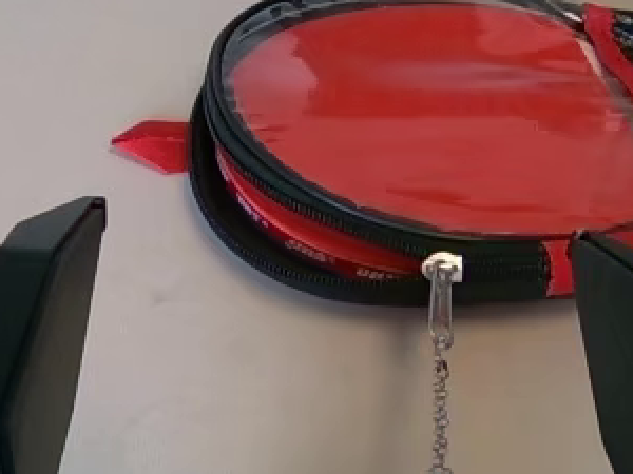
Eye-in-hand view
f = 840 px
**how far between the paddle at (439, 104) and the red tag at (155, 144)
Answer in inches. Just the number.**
4.0

